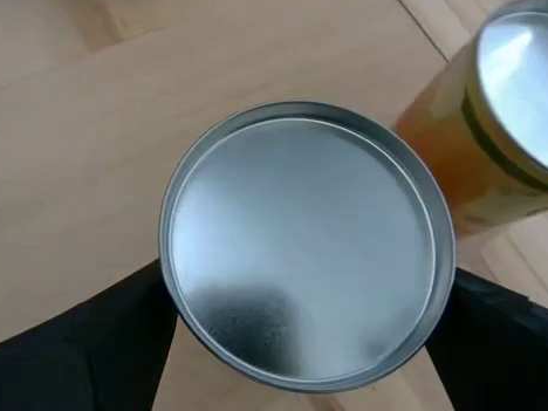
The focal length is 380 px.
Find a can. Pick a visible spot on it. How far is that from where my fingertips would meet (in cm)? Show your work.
Where the fingertips would meet: pixel (299, 268), depth ≈ 10.9 cm
Can: pixel (307, 235), depth ≈ 8.3 cm
Ahead = object depth − fingertip depth = 8.3 − 10.9 = -2.6 cm
Right of the fingertips ≈ -0.1 cm
Down from the fingertips ≈ -1.1 cm
Total distance = √(ahead² + right² + down²) = √((-2.6)² + (-0.1)² + (-1.1)²) = 2.8 cm
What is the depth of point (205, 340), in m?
0.072
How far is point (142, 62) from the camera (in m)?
0.206
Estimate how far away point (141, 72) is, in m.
0.204
